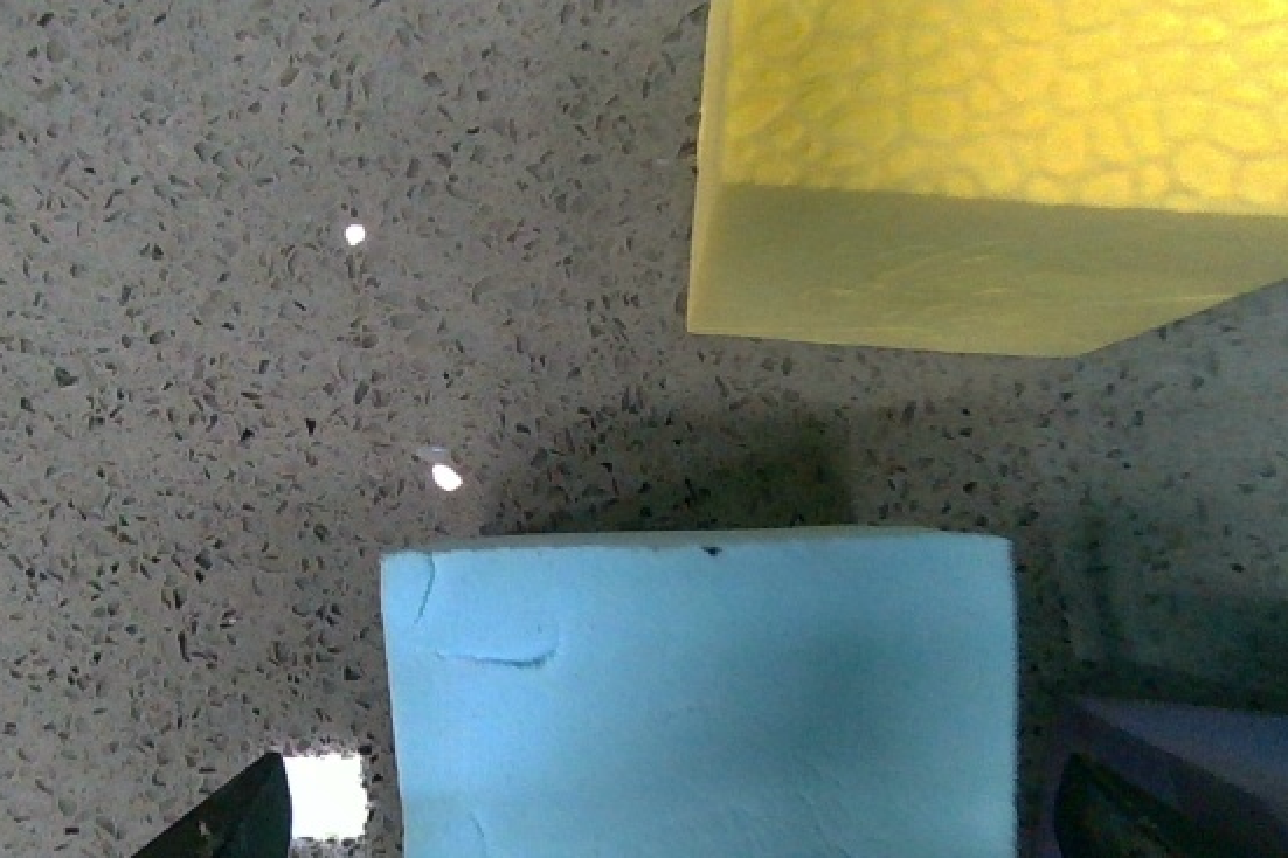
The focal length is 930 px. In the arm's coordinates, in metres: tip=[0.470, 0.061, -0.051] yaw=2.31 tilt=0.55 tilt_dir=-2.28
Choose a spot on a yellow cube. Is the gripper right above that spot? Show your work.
Yellow cube: at (947, 174)
Spot straight below the gripper: (651, 779)
Error right in the image ≈ 0.020 m
Error up in the image ≈ 0.050 m
Image right, in the arm's axes = (cos(yaw), sin(yaw)) = (cos(2.31), sin(2.31)) = (-0.674, 0.739)
Image up, in the arm's axes = (-sin(yaw), cos(yaw)) = (-0.739, -0.674)
Move = error right × image right + error up × image up = 0.020 × (-0.674, 0.739) + 0.050 × (-0.739, -0.674) = (-0.050, -0.019) m
New position = tip + move = (0.470, 0.061) + (-0.050, -0.019) = (0.420, 0.042) m
Distance to move = √((-0.050)² + (-0.019)²) = 0.053 m
Lined up (within 0.02 m)? 0.053 ≥ 0.02, so no
